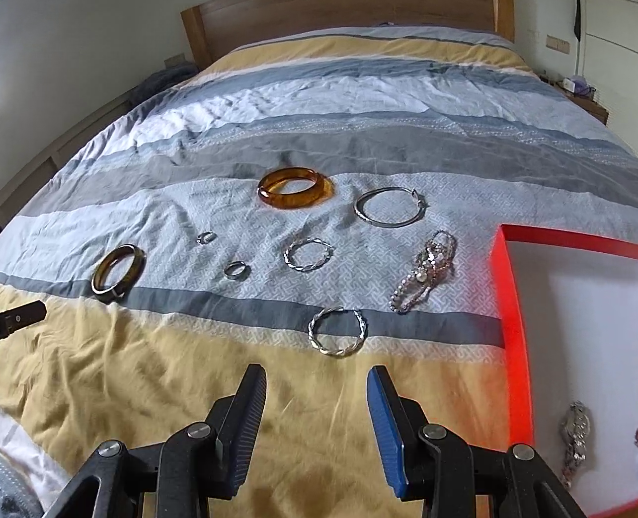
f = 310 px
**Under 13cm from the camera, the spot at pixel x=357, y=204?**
No.

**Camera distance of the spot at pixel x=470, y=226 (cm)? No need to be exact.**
About 25cm from the camera.

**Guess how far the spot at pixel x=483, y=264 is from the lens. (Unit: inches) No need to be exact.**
The spot at pixel x=483, y=264 sits about 9in away.

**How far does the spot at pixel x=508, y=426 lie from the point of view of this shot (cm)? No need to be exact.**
Roughly 14cm from the viewpoint.

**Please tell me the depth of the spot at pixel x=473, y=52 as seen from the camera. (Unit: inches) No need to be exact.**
37in or so.

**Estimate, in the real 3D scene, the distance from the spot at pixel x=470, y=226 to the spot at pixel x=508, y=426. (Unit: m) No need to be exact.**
0.17m or so.

